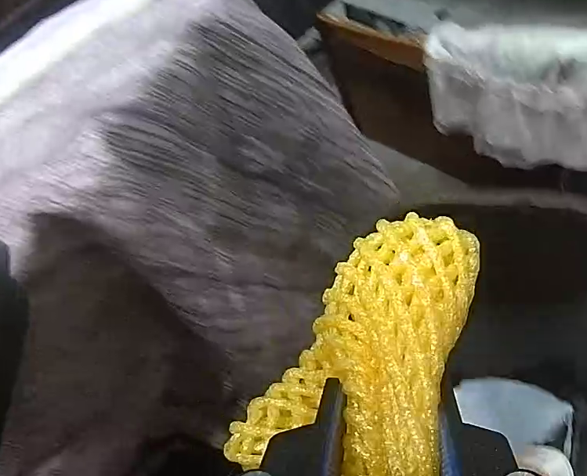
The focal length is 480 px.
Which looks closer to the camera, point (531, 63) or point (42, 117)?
point (42, 117)

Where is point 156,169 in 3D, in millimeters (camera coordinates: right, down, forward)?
(-70, -34, 235)

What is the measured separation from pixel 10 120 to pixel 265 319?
0.249 metres

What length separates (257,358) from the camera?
27.3 cm

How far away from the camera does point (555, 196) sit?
295mm

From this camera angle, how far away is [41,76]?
37.6cm

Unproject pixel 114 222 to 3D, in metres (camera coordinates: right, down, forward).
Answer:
(-0.079, -0.007, 0.202)

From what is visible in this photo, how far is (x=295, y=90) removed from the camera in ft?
1.104

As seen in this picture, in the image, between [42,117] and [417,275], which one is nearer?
[417,275]

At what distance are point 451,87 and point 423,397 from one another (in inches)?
28.17

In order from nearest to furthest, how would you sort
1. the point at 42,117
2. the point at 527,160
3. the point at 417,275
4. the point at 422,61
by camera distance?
the point at 417,275
the point at 42,117
the point at 527,160
the point at 422,61

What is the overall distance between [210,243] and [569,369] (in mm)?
344

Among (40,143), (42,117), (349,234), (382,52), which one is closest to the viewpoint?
(40,143)

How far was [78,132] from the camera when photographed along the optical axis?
0.719ft

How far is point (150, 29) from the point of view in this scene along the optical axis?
30.7cm

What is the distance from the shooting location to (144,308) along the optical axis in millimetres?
237

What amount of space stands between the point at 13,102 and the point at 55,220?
0.255 meters

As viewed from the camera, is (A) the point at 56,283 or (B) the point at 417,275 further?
(A) the point at 56,283

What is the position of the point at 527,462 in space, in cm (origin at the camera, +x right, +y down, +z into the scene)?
(19.8, 19.7, 35.1)

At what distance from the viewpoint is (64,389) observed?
0.666 feet

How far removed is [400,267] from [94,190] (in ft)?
0.447

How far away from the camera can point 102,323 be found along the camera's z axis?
8.47 inches

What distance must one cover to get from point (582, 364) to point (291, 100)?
1.083 feet
